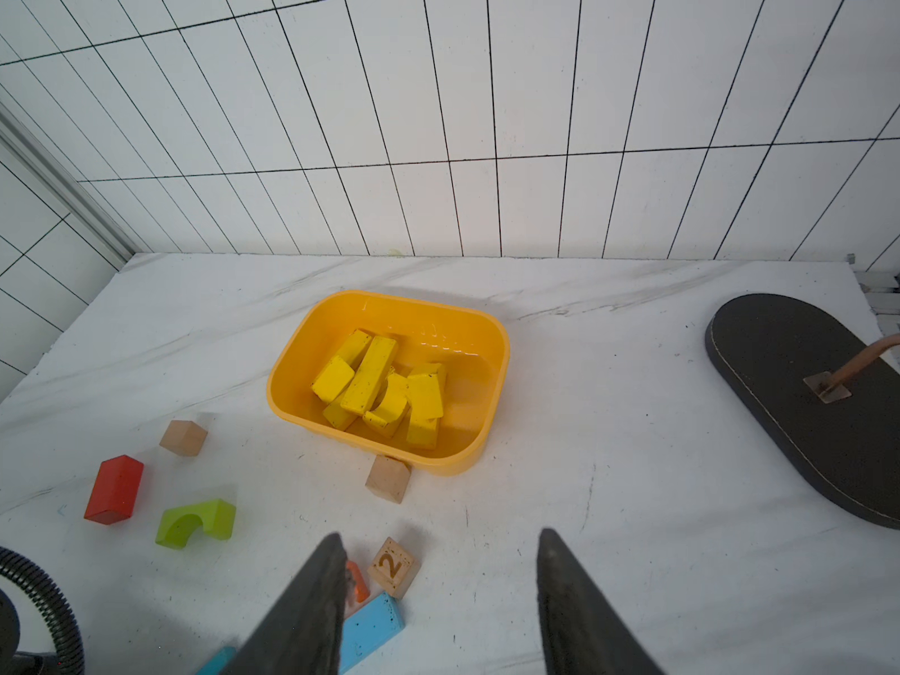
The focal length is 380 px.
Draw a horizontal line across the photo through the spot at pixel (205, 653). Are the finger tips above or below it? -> The finger tips appear above the spot at pixel (205, 653) in the photo.
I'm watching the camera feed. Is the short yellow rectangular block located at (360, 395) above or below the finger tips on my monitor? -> In the image, the short yellow rectangular block located at (360, 395) is above the finger tips.
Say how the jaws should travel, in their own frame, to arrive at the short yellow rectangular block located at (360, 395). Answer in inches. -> You'd move 3.4 in left, 5.9 in down and 11.0 in forward.
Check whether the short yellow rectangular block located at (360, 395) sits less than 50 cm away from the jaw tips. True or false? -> true
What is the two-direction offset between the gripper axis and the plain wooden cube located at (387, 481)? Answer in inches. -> In the gripper frame, pointing the fingers straight at the plain wooden cube located at (387, 481) calls for a shift of 1.9 in left and 7.3 in down.
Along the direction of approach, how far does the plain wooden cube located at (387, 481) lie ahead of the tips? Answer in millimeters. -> Around 199 mm to go.
